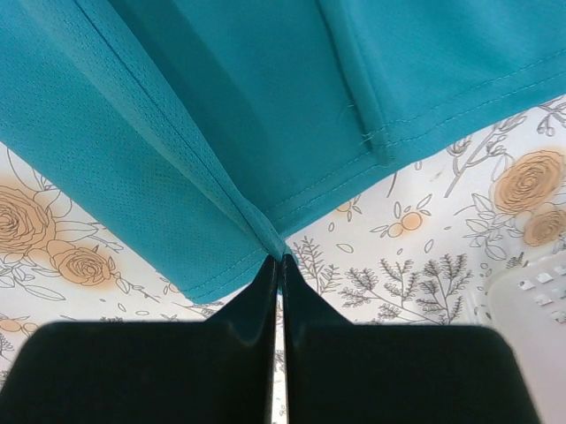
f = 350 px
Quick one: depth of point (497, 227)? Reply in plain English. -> It's roughly 201 millimetres from the lens.
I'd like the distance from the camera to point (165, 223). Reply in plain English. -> 153 millimetres.
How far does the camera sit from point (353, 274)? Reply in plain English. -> Roughly 209 millimetres.
